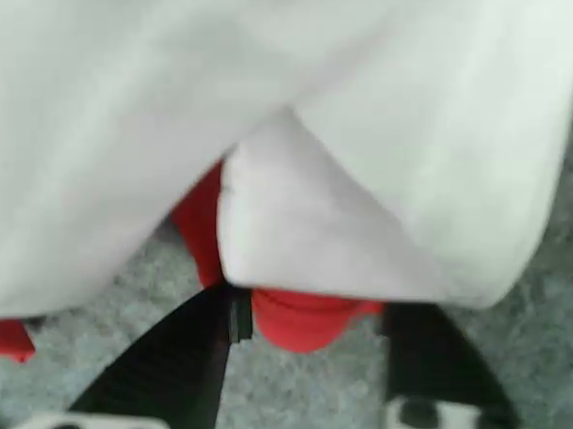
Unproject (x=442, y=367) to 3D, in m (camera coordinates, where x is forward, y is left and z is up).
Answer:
(0.093, -0.032, -0.032)

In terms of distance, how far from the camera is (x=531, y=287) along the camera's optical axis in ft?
0.436

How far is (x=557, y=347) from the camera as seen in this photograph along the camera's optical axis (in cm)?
14.2

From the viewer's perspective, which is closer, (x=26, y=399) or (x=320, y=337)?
(x=320, y=337)

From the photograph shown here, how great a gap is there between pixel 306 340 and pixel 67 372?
0.263 ft

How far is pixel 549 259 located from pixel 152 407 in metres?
0.114

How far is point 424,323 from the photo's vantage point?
0.109m

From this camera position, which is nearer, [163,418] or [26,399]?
[163,418]

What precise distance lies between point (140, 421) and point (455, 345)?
0.223 ft

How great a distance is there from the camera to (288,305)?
4.63 inches

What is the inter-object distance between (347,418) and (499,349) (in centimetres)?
5.5

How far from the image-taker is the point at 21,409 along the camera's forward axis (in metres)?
0.148

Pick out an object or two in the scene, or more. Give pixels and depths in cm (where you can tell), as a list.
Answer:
- white shirts (288,120)
- red shirt (298,322): 12.0 cm

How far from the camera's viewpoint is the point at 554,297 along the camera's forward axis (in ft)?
0.441

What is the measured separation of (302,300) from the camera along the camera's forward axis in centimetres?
11.9

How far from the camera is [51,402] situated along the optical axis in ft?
0.482

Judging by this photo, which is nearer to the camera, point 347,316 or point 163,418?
point 163,418

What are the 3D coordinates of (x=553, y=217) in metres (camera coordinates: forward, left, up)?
(0.124, -0.074, -0.001)
